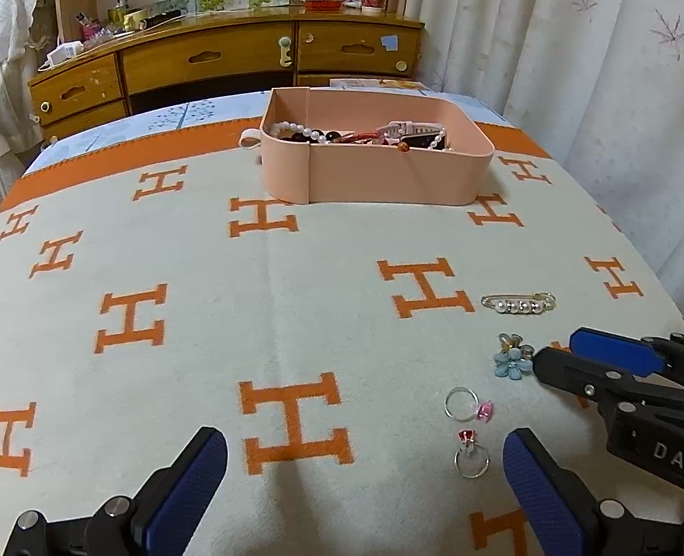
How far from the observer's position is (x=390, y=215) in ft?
0.823

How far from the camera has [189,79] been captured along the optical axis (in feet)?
2.750

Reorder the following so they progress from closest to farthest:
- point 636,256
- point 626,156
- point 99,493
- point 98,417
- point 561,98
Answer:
1. point 99,493
2. point 98,417
3. point 636,256
4. point 626,156
5. point 561,98

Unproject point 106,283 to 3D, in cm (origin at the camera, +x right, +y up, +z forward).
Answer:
(-15.3, 0.2, 19.8)

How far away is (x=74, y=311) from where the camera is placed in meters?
0.182

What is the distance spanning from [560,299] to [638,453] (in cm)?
14.5

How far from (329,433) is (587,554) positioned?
116 millimetres

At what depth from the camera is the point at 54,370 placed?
0.154m

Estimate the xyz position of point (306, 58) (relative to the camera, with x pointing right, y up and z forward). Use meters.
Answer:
(-0.103, 0.613, 0.862)

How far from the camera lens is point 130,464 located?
0.415 ft

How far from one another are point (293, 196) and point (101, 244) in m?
0.149

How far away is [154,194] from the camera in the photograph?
26.4 centimetres

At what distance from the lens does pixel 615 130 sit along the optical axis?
332mm

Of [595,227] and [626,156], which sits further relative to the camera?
[626,156]

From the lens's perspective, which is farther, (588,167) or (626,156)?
(588,167)

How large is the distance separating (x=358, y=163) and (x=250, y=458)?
189mm

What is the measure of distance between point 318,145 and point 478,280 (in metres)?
0.132

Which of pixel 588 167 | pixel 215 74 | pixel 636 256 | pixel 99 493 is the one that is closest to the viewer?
pixel 99 493

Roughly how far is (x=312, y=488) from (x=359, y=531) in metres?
0.026

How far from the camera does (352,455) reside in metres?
0.138

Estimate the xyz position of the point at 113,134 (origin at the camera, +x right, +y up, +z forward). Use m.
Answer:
(-0.288, 0.194, 0.367)

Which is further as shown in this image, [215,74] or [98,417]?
[215,74]

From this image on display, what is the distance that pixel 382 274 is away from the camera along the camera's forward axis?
8.28 inches
